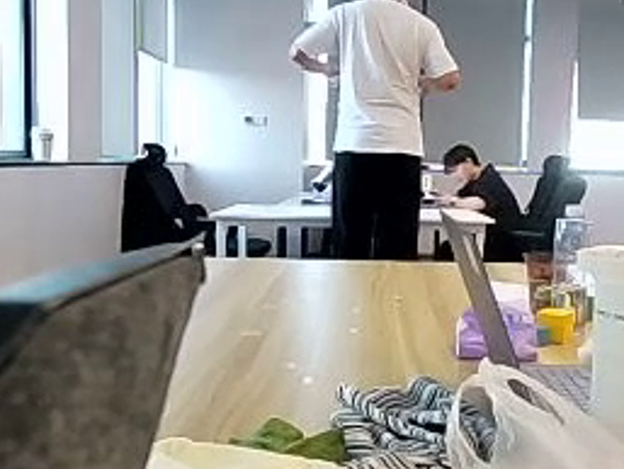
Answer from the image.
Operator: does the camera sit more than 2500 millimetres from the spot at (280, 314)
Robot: No
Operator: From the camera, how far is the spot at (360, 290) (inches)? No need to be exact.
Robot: Approx. 50 inches
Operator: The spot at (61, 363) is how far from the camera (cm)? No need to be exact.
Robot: Approx. 7 centimetres
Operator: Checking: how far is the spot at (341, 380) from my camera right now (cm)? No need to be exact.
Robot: Approx. 83 centimetres
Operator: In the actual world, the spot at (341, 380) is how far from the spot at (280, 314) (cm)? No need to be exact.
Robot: Approx. 31 centimetres
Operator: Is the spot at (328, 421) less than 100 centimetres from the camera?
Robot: Yes
